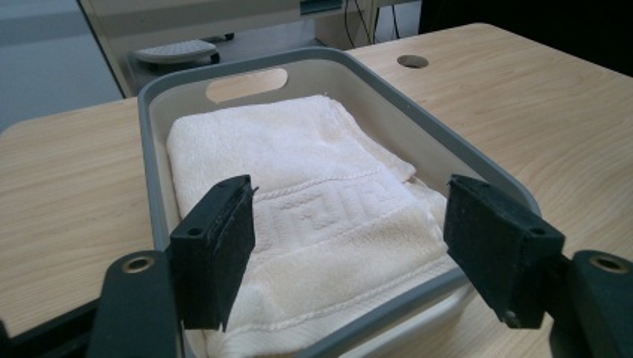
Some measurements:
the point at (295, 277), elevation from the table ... 2.0 in.
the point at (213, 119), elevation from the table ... 2.7 in.
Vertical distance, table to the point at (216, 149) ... 2.7 in.
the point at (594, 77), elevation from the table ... 0.0 in.
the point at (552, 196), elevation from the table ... 0.0 in.
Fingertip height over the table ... 5.4 in.
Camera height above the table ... 8.7 in.
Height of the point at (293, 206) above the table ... 2.3 in.
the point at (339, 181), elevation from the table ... 2.3 in.
